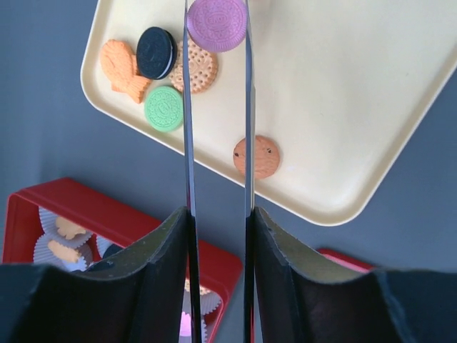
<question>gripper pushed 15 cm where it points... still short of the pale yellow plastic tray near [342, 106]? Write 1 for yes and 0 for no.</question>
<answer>0</answer>
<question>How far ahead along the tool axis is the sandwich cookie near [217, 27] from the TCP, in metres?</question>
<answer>roughly 0.099 m</answer>
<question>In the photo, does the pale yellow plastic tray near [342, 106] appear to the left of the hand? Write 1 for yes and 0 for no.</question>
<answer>0</answer>
